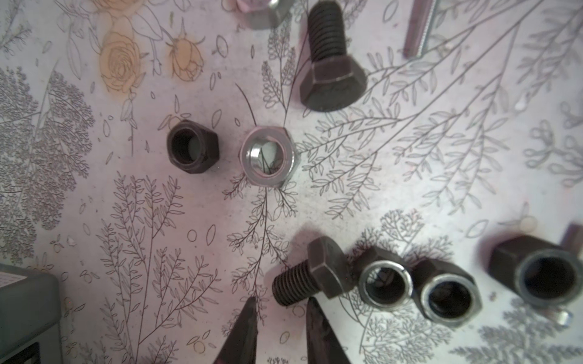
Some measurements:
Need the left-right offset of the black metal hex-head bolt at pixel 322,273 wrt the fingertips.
right: 0.6 inches
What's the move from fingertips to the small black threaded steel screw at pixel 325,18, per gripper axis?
right: 0.5 inches; up: 4.2 inches; forward: 1.1 inches
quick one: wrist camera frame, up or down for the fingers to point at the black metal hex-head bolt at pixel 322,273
up
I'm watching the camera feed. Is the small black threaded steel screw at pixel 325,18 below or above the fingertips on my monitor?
above
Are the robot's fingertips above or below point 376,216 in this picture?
below
